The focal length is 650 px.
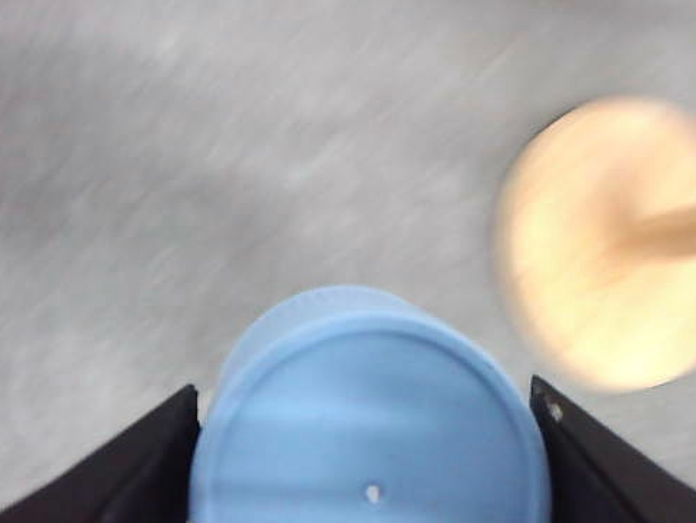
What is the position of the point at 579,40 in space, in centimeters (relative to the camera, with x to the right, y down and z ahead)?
(13.3, -12.7, 37.0)

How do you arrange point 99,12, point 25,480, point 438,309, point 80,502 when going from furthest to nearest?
point 438,309 > point 99,12 > point 25,480 > point 80,502

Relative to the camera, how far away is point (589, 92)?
370 millimetres

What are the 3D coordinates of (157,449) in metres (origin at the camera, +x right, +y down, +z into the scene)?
(-0.029, 0.029, 0.101)

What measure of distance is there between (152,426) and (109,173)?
20.1 cm

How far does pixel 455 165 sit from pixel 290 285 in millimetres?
109

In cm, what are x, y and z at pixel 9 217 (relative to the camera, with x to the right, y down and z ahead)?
(-13.8, -1.8, 27.0)

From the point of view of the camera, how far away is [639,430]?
359mm

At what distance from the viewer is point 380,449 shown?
0.328 ft

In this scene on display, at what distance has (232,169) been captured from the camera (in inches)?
11.84

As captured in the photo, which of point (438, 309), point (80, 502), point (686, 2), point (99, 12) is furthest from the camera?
point (686, 2)

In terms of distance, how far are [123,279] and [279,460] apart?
204 mm

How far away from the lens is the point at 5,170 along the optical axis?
27.1 cm

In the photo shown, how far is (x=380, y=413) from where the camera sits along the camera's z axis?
0.330 ft

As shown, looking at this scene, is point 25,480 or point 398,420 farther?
point 25,480

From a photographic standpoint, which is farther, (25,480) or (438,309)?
(438,309)

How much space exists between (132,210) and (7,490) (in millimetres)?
121

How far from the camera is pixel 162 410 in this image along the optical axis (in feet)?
0.371

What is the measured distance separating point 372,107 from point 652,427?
23.5cm

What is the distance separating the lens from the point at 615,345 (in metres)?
0.345

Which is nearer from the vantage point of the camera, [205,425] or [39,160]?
[205,425]

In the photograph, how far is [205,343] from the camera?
29.0cm

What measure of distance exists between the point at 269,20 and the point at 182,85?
54 mm
